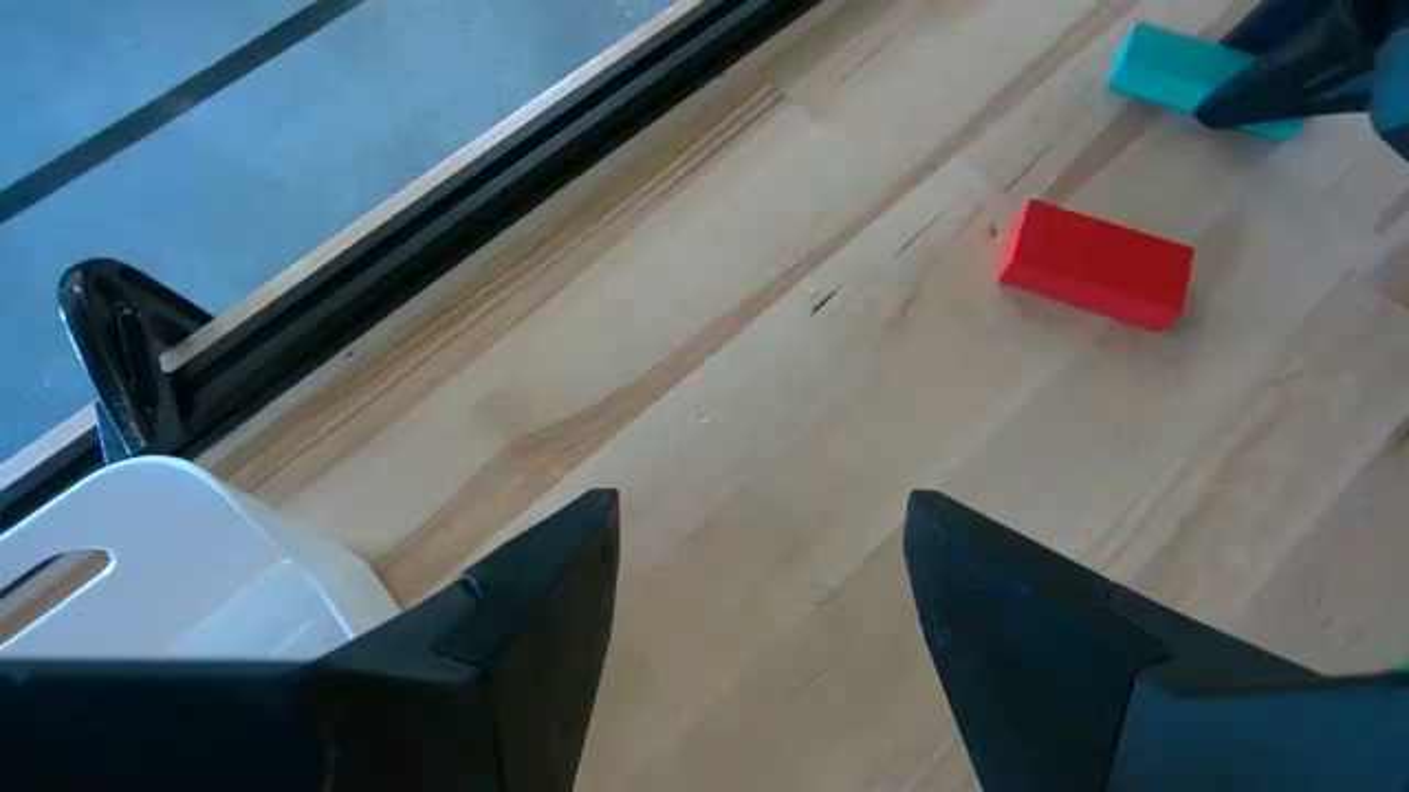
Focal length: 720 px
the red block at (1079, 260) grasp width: 3.2 cm.
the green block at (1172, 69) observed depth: 28.2 cm.
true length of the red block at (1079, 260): 6.2 cm.
